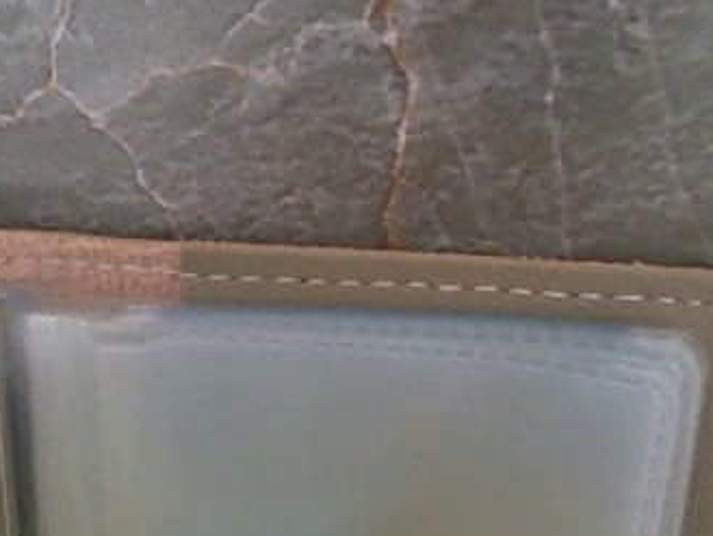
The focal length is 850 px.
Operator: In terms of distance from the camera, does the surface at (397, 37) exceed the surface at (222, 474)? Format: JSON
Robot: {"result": false}
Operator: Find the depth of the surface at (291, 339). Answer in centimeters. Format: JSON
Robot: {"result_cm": 9}
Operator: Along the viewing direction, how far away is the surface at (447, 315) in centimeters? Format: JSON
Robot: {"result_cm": 9}
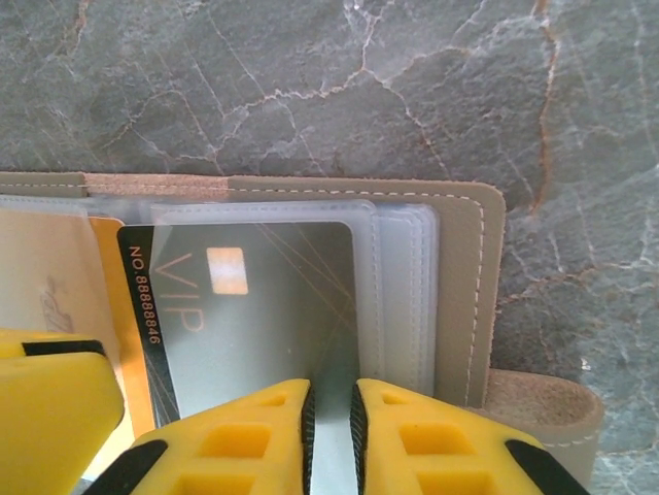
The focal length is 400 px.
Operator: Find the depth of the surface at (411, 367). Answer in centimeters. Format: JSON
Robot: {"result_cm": 9}
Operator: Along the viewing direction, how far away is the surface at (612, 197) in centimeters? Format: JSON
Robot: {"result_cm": 7}
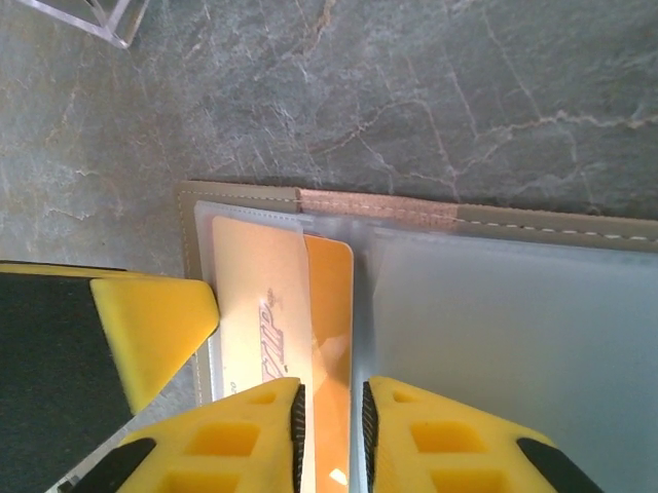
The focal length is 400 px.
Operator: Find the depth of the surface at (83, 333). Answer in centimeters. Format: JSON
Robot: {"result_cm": 9}
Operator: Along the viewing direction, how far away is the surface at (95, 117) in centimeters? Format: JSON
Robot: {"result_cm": 17}
